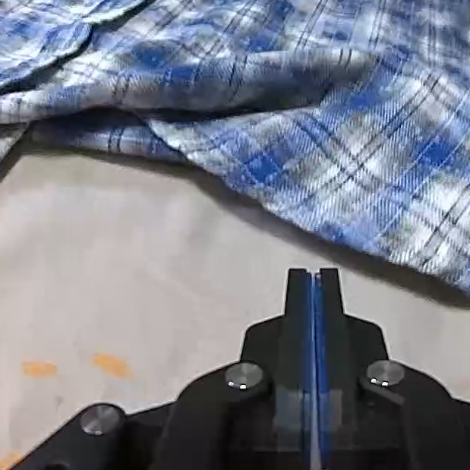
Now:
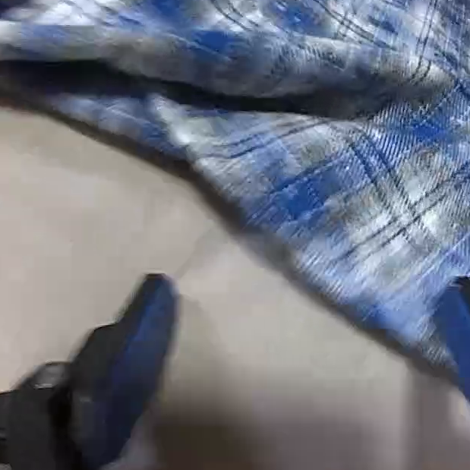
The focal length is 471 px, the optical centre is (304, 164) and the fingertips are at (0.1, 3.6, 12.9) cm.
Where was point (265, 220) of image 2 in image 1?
[239, 186]
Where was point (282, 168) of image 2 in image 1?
[247, 149]
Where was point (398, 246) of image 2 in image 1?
[349, 188]
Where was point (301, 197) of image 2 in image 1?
[264, 166]
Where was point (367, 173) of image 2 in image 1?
[312, 140]
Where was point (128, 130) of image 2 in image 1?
[136, 148]
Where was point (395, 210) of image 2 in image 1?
[341, 163]
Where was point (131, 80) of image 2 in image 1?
[133, 114]
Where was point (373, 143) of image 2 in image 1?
[314, 118]
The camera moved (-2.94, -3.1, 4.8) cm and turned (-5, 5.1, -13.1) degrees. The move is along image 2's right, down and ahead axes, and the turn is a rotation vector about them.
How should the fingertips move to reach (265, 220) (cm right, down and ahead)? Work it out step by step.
In image 1: (239, 186)
Lens distortion: small
Corrected for the turn = (239, 186) rotated by (5, -5.1, 13.1) degrees = (197, 125)
Shift in y = 125 - 220 = -95 px
Pixels from centre = 125 - 164 = -39 px
Depth = (focal length · move down - pixels from centre · move ahead) / shift = (471 · (-3.1) - (-39) · 4.8) / (-95) = (-1460.1 - (-187.2)) / (-95) = -1272.9 / (-95) = 13.4 cm
Right of the camera = (x - centre x) · depth / focal length = (265 - 304) · 13.4 / 471 = -1.1 cm
Down from the camera = (y - centre y) · depth / focal length = (220 - 164) · 13.4 / 471 = 1.6 cm
Offset = (right, down, depth) - fingertips = (-1.1, 1.6, 13.4) - (0.1, 3.6, 12.9) = (-1.2, -2.0, 0.5) cm
Between the fingers? no
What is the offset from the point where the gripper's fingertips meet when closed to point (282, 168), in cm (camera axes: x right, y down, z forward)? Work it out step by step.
In image 1: (247, 149)
Lens distortion: small
Corrected for the turn = (247, 149) rotated by (5, -5.1, 13.1) degrees = (213, 90)
Shift in y = 90 - 168 = -78 px
Pixels from centre = 90 - 164 = -74 px
Depth = (focal length · move down - pixels from centre · move ahead) / shift = (471 · (-3.1) - (-74) · 4.8) / (-78) = (-1460.1 - (-355.2)) / (-78) = -1104.9 / (-78) = 14.2 cm
Right of the camera = (x - centre x) · depth / focal length = (282 - 304) · 14.2 / 471 = -0.7 cm
Down from the camera = (y - centre y) · depth / focal length = (168 - 164) · 14.2 / 471 = 0.1 cm
Offset = (right, down, depth) - fingertips = (-0.7, 0.1, 14.2) - (0.1, 3.6, 12.9) = (-0.8, -3.5, 1.3) cm
Between the fingers? no
